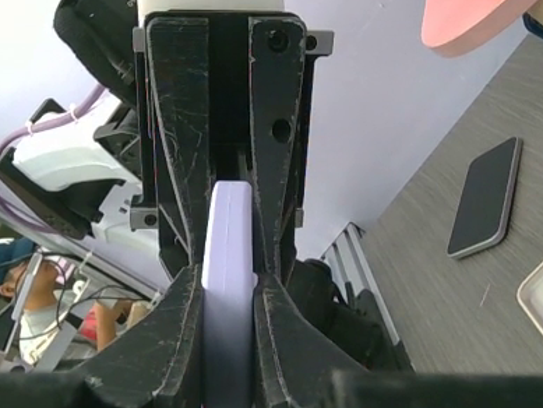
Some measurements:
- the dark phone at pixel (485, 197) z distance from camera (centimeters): 58.8
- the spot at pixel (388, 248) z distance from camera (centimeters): 73.5
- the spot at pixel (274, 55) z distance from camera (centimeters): 20.1
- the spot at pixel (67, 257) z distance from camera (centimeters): 89.1
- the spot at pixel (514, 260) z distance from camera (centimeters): 50.2
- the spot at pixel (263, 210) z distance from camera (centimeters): 19.0
